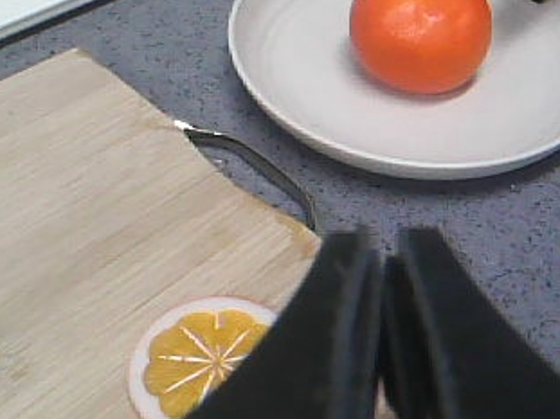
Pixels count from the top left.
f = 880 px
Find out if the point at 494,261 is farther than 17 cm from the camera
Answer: Yes
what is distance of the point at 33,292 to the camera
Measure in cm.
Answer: About 34.5 cm
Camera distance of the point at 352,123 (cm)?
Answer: About 42.7 cm
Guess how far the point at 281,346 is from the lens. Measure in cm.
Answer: About 9.1 cm
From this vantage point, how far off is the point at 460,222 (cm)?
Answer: About 38.8 cm
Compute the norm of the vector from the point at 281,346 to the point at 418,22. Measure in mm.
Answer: About 338 mm
